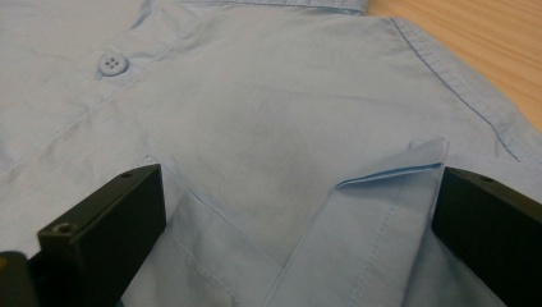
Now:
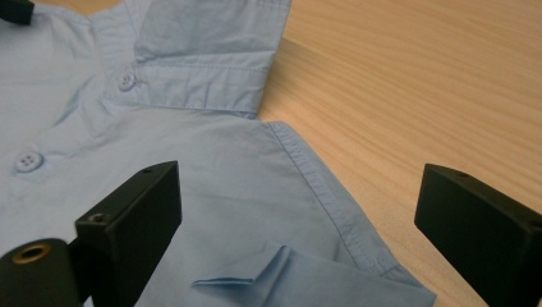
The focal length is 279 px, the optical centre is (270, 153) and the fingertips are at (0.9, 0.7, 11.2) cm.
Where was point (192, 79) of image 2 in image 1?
out of view
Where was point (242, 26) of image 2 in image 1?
out of view
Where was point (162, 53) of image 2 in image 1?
out of view
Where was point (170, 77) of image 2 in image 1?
out of view
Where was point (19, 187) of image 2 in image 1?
[108, 91]
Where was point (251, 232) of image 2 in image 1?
[390, 133]
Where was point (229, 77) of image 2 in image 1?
out of view
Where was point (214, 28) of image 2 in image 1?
out of view
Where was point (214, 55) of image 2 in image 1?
out of view
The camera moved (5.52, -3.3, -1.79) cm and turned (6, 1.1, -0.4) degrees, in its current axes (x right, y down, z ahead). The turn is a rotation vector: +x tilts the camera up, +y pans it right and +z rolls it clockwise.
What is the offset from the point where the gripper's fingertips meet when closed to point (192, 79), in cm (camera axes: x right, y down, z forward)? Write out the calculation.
Same point in image 1: out of view, so can't triangulate
Depth by eye ≈ 16.7 cm
Right of the camera = (x − centre x) × depth ÷ focal length = (192 − 270) × 16.7 ÷ 279 = -4.7 cm
Down from the camera = (y − centre y) × depth ÷ focal length = (79 − 153) × 16.7 ÷ 279 = -4.4 cm
Offset = (right, down, depth) − fingertips = (-4.7, -4.4, 16.7) − (0.9, 0.7, 11.2) = (-5.6, -5.1, 5.5) cm
Between the fingers? no
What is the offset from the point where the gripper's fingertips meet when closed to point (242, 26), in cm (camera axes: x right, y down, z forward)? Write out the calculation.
Same point in image 1: out of view, so can't triangulate
Depth by eye ≈ 15.9 cm
Right of the camera = (x − centre x) × depth ÷ focal length = (242 − 270) × 15.9 ÷ 279 = -1.6 cm
Down from the camera = (y − centre y) × depth ÷ focal length = (26 − 153) × 15.9 ÷ 279 = -7.2 cm
Offset = (right, down, depth) − fingertips = (-1.6, -7.2, 15.9) − (0.9, 0.7, 11.2) = (-2.5, -7.9, 4.7) cm
Between the fingers? no
